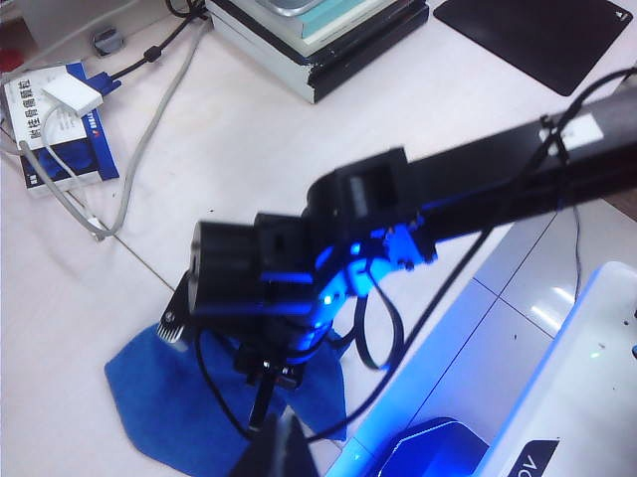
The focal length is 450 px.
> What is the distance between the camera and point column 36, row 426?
16.6 inches
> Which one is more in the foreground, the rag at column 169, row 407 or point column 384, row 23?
the rag at column 169, row 407
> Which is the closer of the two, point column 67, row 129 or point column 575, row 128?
point column 575, row 128
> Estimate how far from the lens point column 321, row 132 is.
25.0 inches
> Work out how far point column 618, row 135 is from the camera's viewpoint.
8.7 inches
